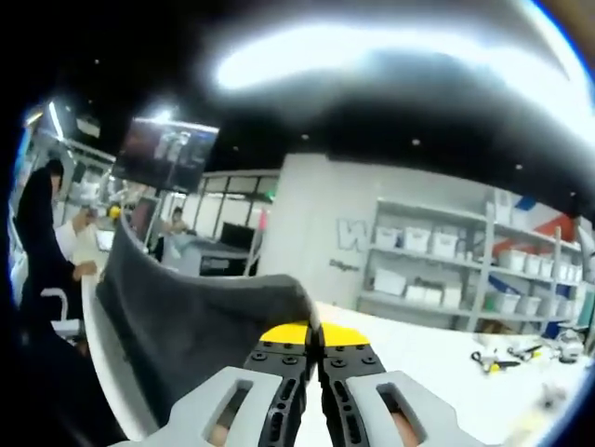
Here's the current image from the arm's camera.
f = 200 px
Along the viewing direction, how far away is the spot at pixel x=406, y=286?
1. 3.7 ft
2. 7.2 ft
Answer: 2
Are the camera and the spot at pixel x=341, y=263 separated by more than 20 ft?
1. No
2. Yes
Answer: 1
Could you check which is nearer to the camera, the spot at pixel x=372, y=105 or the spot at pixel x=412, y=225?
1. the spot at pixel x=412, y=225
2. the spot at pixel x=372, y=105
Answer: 2
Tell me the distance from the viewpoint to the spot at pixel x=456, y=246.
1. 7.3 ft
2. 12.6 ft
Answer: 1
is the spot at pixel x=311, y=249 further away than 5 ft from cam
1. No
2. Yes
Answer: 2
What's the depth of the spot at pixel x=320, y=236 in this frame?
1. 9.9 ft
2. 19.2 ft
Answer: 1
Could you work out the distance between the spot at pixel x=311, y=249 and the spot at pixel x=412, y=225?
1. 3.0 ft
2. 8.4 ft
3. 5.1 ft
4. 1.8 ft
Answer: 3
